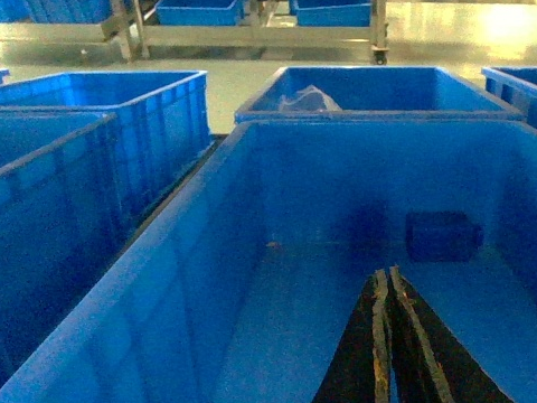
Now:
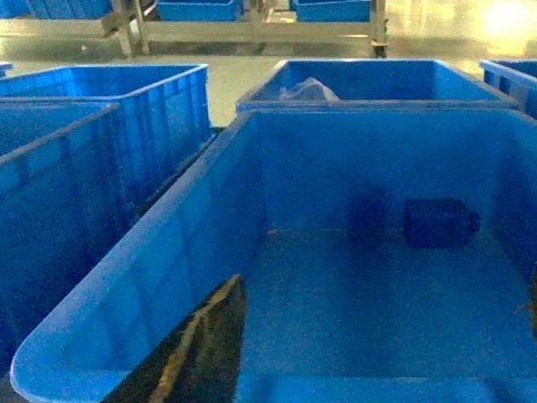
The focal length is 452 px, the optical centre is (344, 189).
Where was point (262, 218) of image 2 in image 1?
[261, 231]
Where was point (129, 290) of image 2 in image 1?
[118, 323]
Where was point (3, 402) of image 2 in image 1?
out of view
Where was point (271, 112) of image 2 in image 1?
[270, 123]
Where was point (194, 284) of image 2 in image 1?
[189, 308]
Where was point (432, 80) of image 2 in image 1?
[433, 88]
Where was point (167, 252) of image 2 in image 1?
[160, 278]
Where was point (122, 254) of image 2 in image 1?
[112, 284]
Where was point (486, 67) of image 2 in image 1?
[487, 75]
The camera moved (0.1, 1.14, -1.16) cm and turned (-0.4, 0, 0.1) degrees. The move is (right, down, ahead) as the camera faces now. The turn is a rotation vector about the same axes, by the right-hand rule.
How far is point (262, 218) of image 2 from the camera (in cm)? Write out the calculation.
Match in image 1: (261, 231)
Lens distortion: small
With the camera's turn undone = (261, 231) rotated by (0.4, 0, -0.1) degrees = (261, 228)
Parallax in y = 228 - 218 = 10 px
Pixels from centre = 228 - 189 = 39 px
Depth = (focal length * move down - pixels from centre * move ahead) / parallax = (452 * 1.14 - 39 * (-1.16)) / 10 = (515.28 - (-45.24)) / 10 = 560.52 / 10 = 56.1 cm
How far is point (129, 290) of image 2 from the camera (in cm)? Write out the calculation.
Match in image 1: (118, 323)
Lens distortion: small
With the camera's turn undone = (118, 323) rotated by (0.4, 0, -0.1) degrees = (119, 320)
Parallax in y = 320 - 290 = 30 px
Pixels from centre = 320 - 189 = 131 px
Depth = (focal length * move down - pixels from centre * move ahead) / parallax = (452 * 1.14 - 131 * (-1.16)) / 30 = (515.28 - (-151.96)) / 30 = 667.24 / 30 = 22.2 cm
